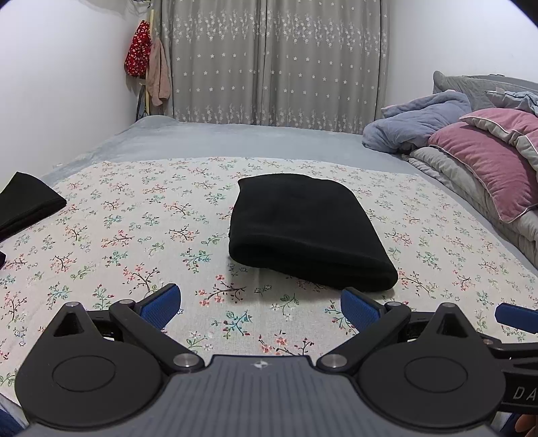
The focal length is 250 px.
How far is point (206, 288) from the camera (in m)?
0.282
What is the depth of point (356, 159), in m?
0.846
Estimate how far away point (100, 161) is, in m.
0.716
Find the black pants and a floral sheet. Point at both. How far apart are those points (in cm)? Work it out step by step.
Black pants: at (303, 229), depth ≈ 30.2 cm
Floral sheet: at (135, 235), depth ≈ 36.6 cm
Gap in the image plane ≈ 25.2 cm
Depth gap = 36.6 - 30.2 = 6.4 cm
Straight-line distance = √(gap in the image plane² + depth gap²) = √(25.2² + 6.4²) = 26.0 cm
